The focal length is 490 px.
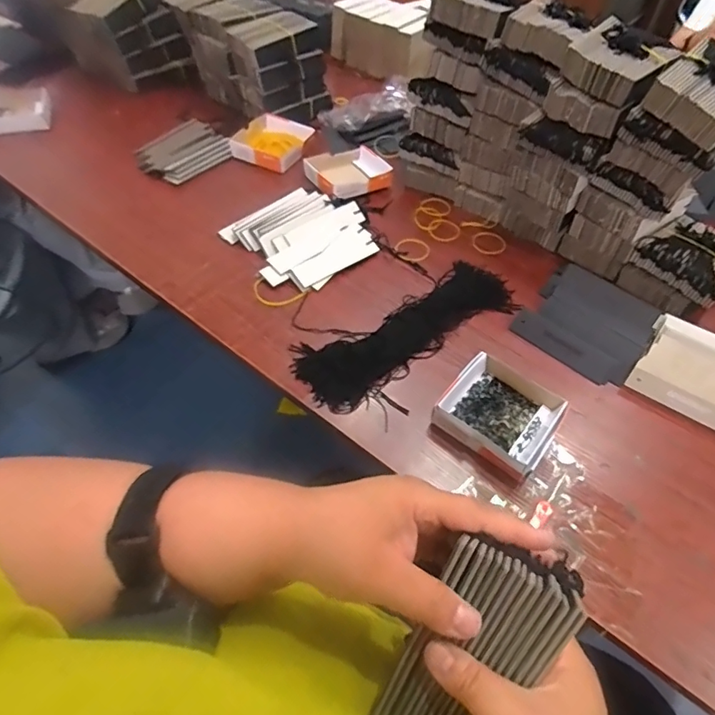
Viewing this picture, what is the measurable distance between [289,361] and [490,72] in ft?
1.530

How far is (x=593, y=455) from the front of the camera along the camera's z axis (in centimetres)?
49.4

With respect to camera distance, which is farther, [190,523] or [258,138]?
[258,138]

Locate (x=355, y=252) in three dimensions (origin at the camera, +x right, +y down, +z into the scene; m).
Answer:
(-0.001, -0.145, 0.676)

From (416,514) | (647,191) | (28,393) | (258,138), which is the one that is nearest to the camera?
(416,514)

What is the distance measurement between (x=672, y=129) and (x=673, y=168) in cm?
4.7

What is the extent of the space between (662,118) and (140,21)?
0.900 meters

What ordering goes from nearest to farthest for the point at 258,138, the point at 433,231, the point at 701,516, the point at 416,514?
the point at 416,514
the point at 701,516
the point at 433,231
the point at 258,138

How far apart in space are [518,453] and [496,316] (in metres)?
0.198

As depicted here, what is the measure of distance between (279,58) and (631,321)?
2.314 feet

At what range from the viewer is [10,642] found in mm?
245

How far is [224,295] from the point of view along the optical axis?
0.635m

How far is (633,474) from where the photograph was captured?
48.1cm

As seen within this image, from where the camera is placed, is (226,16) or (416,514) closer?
(416,514)

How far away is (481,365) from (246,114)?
2.242ft

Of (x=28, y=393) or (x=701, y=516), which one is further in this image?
(x=28, y=393)

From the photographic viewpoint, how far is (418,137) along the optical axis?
756mm

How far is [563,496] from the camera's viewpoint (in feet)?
1.511

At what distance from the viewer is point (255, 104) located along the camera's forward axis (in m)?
0.885

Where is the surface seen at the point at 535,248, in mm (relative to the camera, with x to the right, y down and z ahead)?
(266, -162, 707)

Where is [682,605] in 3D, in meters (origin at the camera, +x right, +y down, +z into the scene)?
(0.280, 0.213, 0.406)

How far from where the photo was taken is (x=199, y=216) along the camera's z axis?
746 mm

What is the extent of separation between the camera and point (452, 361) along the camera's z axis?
1.895 ft
